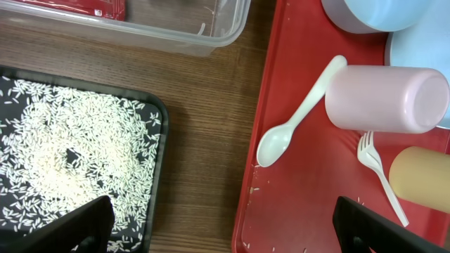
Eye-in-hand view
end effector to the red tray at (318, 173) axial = 6 in
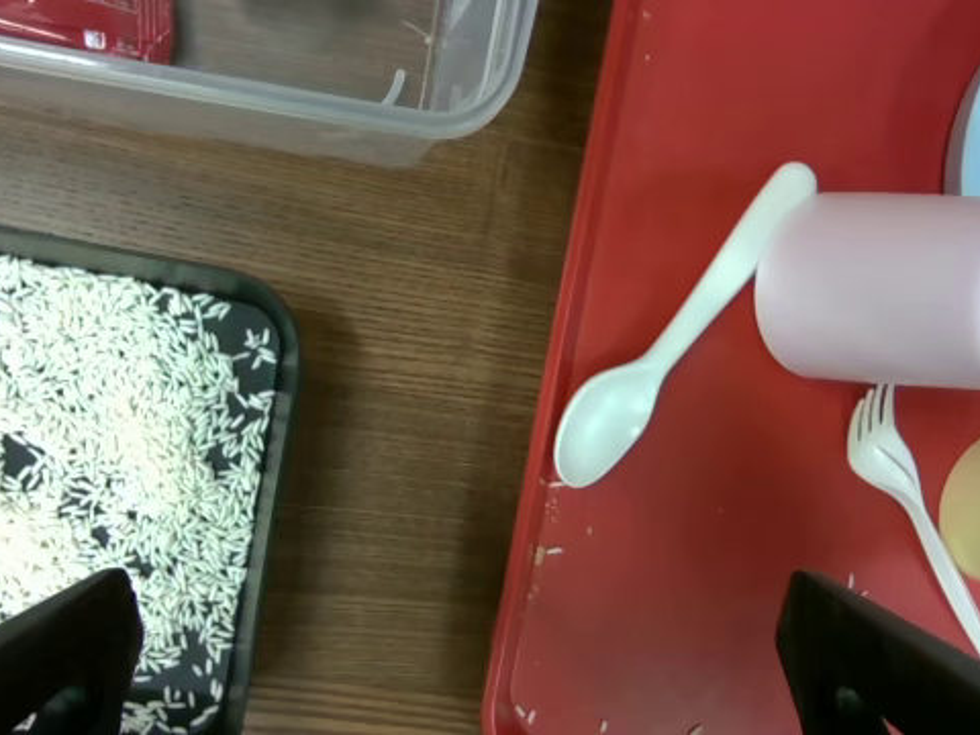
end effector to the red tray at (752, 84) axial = 9 in
